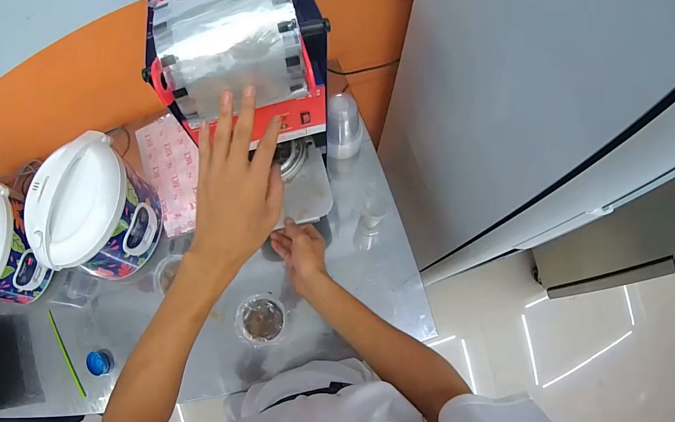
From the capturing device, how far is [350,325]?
47.1 cm

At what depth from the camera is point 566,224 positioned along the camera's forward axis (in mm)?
449

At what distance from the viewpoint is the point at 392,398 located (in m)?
0.387

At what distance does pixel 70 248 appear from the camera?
494 mm

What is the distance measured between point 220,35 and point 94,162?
401 mm

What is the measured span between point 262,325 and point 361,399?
277 millimetres

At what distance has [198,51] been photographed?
0.299 meters

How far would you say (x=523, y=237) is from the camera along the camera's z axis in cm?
56.7

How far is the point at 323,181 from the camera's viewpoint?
2.046ft

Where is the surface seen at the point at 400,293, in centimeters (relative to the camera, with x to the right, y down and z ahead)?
(12.6, 16.2, 69.5)

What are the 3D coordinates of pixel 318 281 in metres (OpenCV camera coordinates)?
(-0.026, 0.100, 0.508)

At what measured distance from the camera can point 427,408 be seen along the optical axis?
1.275ft

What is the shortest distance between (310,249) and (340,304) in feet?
0.313

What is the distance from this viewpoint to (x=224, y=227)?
33.8cm

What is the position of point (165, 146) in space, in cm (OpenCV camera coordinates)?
(-40.2, -15.7, 77.5)
